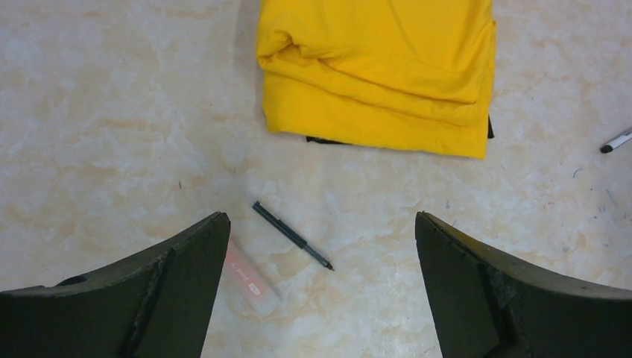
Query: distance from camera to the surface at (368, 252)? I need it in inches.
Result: Maybe 13.3 inches.
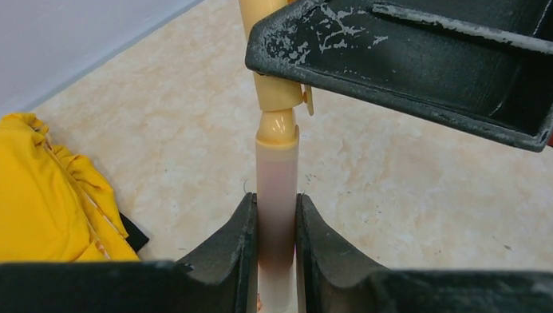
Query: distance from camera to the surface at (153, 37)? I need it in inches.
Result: Maybe 23.6 inches.
